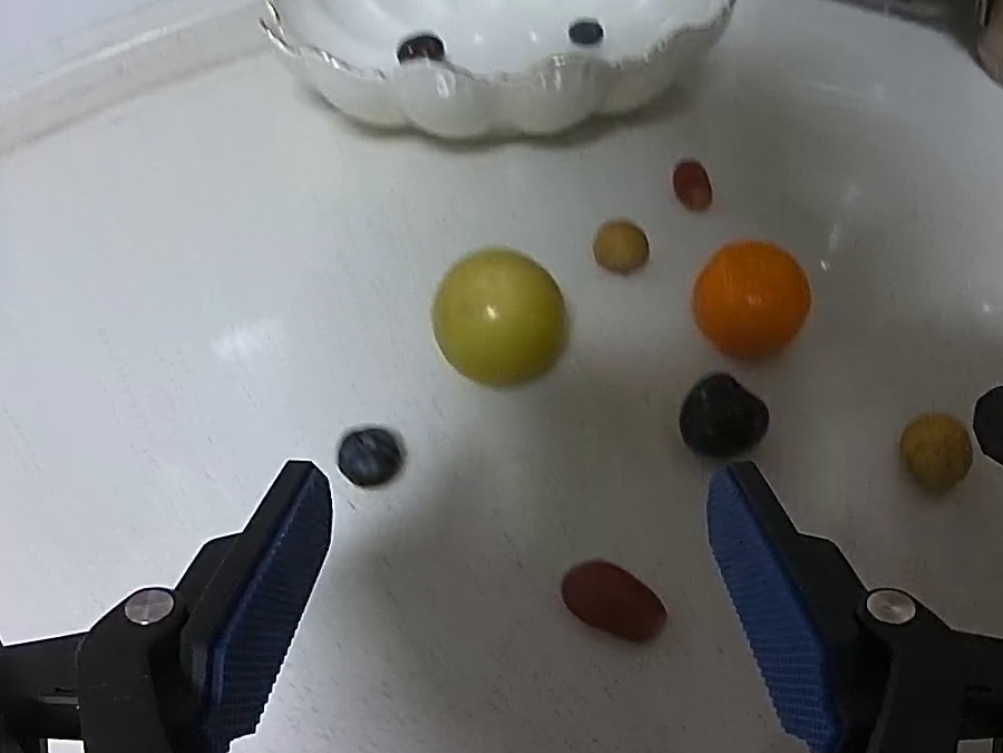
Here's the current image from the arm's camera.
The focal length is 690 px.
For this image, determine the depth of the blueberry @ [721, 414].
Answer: 214 mm
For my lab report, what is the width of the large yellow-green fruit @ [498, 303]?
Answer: 46 mm
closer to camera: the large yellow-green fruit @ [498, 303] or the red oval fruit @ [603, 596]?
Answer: The red oval fruit
